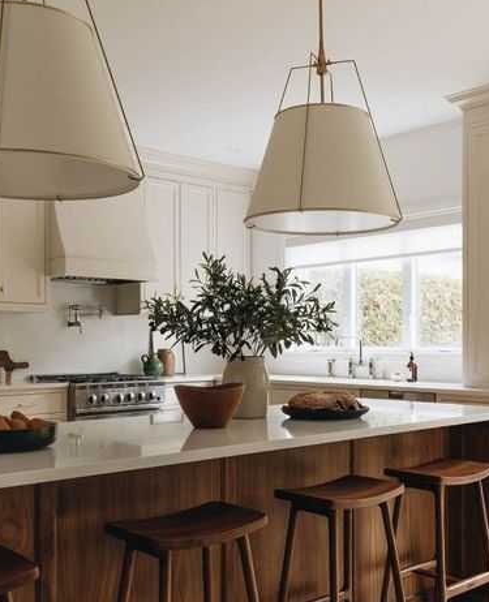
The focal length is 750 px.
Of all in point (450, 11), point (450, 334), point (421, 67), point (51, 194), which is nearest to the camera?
point (51, 194)

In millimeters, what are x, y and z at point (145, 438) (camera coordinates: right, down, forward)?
(-306, 426, 2299)

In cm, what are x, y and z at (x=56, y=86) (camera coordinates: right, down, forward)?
(-42, -48, 175)

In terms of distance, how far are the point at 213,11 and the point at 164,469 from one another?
7.60 ft

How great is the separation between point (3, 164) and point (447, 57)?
2852 mm

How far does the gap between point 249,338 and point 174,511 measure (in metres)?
0.83

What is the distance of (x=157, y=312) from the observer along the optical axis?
2.65 m

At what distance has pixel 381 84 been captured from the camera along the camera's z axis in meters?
4.53

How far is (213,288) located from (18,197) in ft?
2.62

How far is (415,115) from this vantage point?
514cm

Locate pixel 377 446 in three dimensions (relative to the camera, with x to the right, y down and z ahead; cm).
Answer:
(53, 58, 295)

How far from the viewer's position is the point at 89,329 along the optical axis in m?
5.83

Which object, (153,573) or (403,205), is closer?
(153,573)

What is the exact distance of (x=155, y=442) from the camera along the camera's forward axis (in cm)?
221

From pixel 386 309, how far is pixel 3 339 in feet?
9.48

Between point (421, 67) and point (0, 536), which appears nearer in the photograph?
point (0, 536)

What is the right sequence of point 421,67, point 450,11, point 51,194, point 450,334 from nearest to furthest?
1. point 51,194
2. point 450,11
3. point 421,67
4. point 450,334

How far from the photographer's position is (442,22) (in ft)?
12.2

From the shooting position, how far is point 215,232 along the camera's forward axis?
6.37 meters

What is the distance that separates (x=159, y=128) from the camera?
5.41 metres

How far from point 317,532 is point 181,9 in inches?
97.2

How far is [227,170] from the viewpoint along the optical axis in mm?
6421

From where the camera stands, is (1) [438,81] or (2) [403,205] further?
(2) [403,205]
